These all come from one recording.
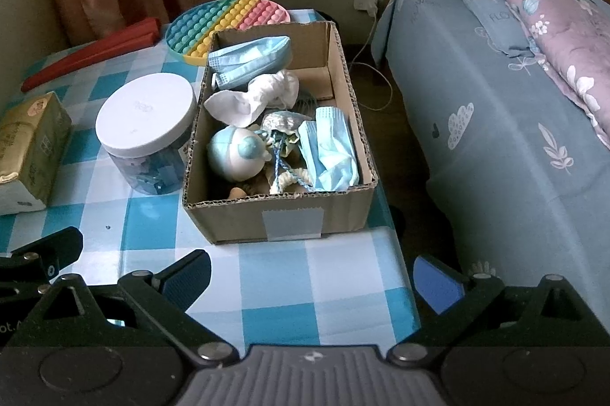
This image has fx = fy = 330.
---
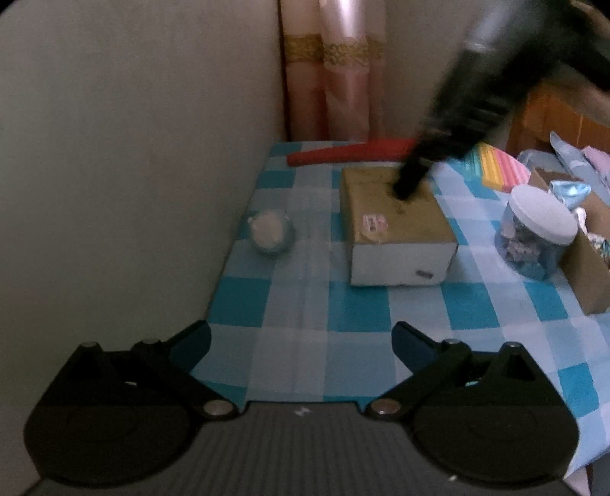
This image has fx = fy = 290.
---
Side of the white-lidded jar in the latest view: right.
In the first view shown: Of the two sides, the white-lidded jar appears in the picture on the left.
